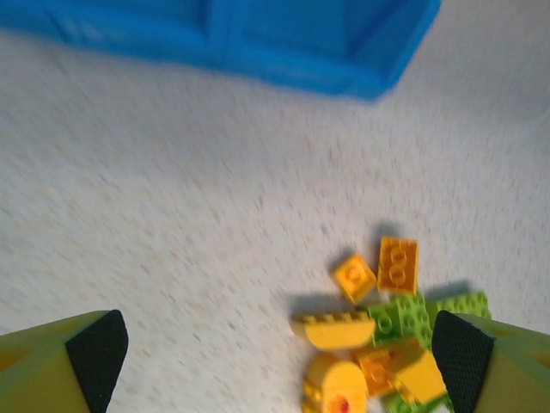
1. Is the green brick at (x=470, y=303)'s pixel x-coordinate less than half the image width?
no
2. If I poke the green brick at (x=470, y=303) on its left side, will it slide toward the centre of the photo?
no
